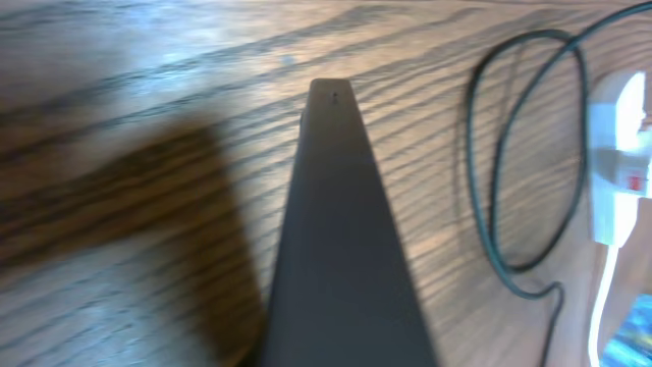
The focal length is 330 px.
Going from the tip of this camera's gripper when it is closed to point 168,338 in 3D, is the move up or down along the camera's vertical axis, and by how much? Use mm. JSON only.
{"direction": "down", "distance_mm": 20}

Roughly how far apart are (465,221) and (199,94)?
0.179 meters

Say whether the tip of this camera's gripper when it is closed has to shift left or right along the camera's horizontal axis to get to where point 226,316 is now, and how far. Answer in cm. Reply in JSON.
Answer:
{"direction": "left", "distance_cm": 3.7}

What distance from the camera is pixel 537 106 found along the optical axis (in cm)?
24.5

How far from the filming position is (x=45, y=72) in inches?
3.27

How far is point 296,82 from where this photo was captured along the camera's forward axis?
12.5 cm

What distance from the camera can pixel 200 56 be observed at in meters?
0.103

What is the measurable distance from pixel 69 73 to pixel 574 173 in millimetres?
386

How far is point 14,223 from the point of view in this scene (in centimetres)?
8.5

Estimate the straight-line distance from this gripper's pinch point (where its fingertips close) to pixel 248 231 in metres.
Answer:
0.044

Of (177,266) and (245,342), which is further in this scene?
(245,342)

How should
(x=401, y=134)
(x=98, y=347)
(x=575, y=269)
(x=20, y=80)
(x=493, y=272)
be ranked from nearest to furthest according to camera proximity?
(x=20, y=80), (x=98, y=347), (x=401, y=134), (x=493, y=272), (x=575, y=269)

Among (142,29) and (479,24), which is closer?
(142,29)

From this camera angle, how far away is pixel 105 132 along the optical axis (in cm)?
9.3

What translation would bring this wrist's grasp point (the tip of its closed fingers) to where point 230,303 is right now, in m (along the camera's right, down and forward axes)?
(-0.036, 0.012, 0.031)

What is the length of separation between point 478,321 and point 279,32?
253 mm

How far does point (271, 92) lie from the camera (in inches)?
4.71

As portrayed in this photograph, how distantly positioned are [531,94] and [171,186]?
0.803 ft

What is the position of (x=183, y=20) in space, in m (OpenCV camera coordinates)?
(-0.043, -0.049, 0.099)

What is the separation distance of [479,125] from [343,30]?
116 mm

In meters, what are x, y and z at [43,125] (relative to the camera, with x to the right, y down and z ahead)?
(-0.073, -0.015, 0.085)

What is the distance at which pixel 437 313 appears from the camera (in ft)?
0.715

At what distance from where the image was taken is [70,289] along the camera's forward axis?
95 millimetres

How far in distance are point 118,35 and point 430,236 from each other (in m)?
0.173

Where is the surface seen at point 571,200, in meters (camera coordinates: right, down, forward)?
(0.243, 0.016, 0.326)

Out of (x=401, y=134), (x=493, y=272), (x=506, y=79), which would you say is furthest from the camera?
(x=493, y=272)
